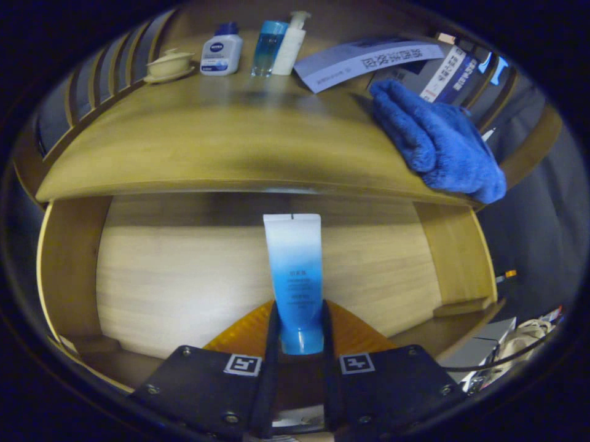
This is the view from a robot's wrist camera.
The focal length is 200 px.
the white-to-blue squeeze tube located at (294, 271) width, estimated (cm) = 3
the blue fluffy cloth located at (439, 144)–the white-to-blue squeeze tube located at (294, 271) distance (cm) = 17
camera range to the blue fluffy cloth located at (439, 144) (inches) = 5
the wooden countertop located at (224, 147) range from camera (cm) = 13
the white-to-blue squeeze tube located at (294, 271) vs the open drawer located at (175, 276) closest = white-to-blue squeeze tube
